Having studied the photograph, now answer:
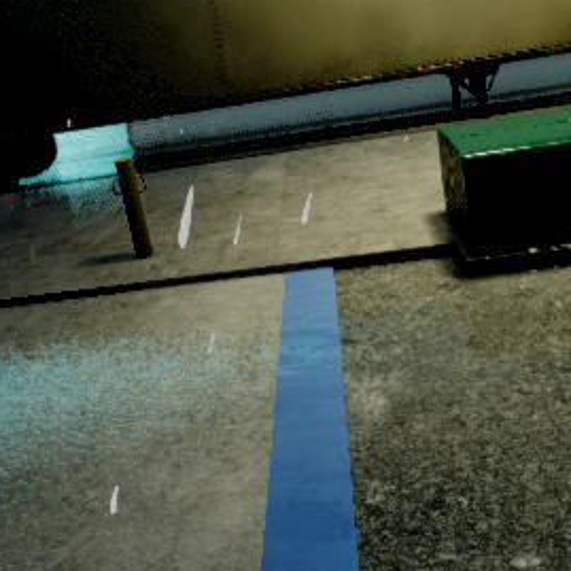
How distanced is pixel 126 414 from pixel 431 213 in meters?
4.25

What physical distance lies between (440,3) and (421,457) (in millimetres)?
8440

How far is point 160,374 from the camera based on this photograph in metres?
5.68

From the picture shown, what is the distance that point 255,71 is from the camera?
11071mm

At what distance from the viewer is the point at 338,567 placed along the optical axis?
3726mm

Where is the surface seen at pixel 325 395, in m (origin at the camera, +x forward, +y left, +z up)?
(5.08, -0.27, -0.74)

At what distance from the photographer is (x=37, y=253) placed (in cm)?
867

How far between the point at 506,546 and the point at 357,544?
0.75 m

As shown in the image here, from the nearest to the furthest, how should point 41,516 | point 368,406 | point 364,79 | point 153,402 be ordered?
1. point 41,516
2. point 368,406
3. point 153,402
4. point 364,79

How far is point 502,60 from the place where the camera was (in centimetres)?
1087

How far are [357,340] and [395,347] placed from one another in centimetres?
34

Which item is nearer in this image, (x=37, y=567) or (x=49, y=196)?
(x=37, y=567)

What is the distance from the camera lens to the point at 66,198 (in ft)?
36.3

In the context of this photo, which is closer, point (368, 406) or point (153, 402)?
point (368, 406)

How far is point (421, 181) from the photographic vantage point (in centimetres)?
894

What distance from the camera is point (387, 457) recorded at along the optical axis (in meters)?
4.48

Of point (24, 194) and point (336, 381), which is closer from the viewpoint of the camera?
point (336, 381)

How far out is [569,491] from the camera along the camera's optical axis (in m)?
4.03

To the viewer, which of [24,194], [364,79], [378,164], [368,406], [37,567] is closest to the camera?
[37,567]

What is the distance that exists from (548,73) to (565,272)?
37.3 feet

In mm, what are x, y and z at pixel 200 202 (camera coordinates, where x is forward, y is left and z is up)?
(9624, 1236, 1240)

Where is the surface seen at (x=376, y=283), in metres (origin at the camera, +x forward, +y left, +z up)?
(6.72, -0.87, 0.07)

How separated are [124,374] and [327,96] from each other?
13650mm
